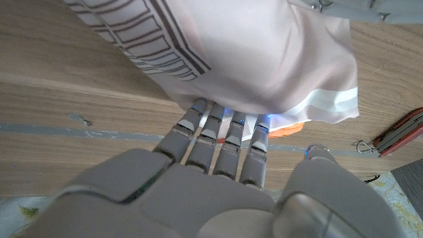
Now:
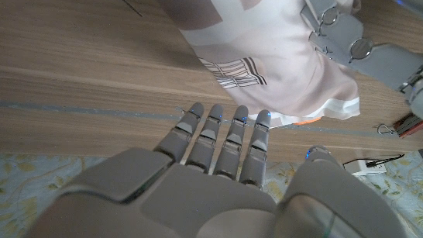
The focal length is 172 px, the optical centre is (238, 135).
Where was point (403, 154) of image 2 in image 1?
[378, 175]
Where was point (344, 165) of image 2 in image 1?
hidden
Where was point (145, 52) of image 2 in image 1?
out of view
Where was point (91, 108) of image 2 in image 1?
out of view
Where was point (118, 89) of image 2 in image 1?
out of view
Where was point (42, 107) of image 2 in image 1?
out of view
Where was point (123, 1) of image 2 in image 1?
out of view
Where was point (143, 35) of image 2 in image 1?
out of view
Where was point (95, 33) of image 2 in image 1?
out of view
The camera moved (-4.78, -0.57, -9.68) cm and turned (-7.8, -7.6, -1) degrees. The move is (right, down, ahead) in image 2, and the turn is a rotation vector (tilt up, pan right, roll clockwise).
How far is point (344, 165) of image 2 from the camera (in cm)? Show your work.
In image 1: hidden, so can't triangulate
Estimated depth ~ 73.8 cm
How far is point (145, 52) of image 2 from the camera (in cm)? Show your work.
In image 1: out of view, so can't triangulate
Estimated depth ~ 20.5 cm
